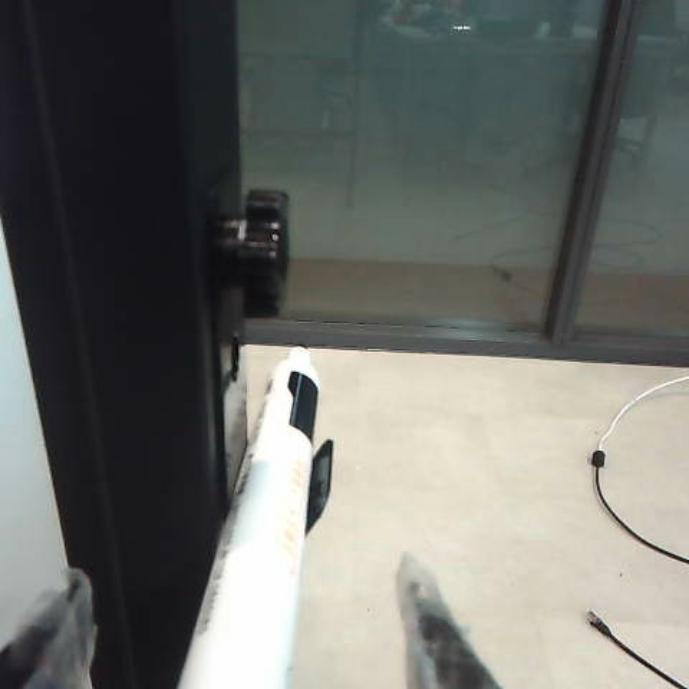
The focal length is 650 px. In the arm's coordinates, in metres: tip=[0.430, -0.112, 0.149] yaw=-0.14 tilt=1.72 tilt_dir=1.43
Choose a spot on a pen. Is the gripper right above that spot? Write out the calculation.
Pen: pixel (259, 551)
Spot straight below the gripper: (245, 619)
Gap right in the picture ≈ 0.000 m
Gap up in the picture ≈ 0.014 m
Picture right, in the arm's axes = (cos(yaw), sin(yaw)) = (cos(-0.14), sin(-0.14)) = (0.990, -0.140)
Picture up, in the arm's axes = (-sin(yaw), cos(yaw)) = (0.140, 0.990)
Move = gap right × picture right + gap up × picture up = 0.000 × (0.990, -0.140) + 0.014 × (0.140, 0.990) = (0.002, 0.014) m
Target = tip + move = (0.430, -0.112) + (0.002, 0.014) = (0.432, -0.098) m
Distance to move = √(0.002² + 0.014²) = 0.014 m
Lined up (within 0.02 m)? 0.014 < 0.02, so yes
